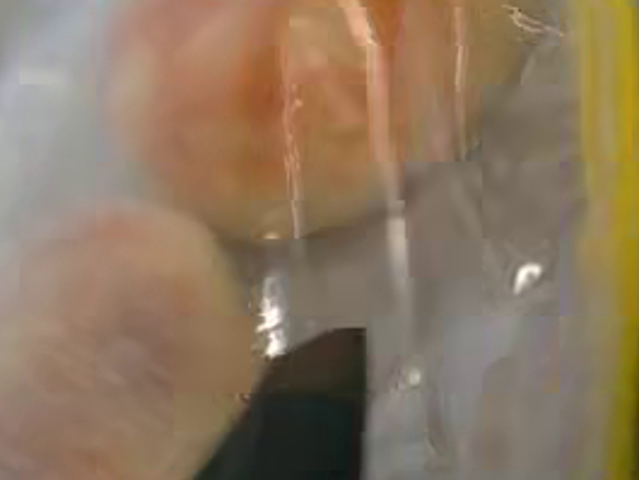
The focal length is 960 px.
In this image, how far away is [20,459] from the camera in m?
0.15

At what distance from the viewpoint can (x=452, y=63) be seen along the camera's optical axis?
148 mm

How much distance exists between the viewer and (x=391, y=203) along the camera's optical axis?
14.9cm

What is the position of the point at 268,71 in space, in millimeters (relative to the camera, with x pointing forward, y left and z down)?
(156, 8, -27)

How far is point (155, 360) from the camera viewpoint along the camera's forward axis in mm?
150

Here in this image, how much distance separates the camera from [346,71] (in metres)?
0.15

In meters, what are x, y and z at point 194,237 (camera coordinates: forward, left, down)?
(0.161, 0.021, 0.000)

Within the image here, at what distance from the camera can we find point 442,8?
0.15 metres

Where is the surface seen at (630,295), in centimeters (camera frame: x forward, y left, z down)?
(9.2, -3.1, 0.6)

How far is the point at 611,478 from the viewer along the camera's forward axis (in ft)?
0.28

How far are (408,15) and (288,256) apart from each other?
0.04 meters

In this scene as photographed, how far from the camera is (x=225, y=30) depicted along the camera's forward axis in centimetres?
16.3

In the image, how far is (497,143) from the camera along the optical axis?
14.8cm
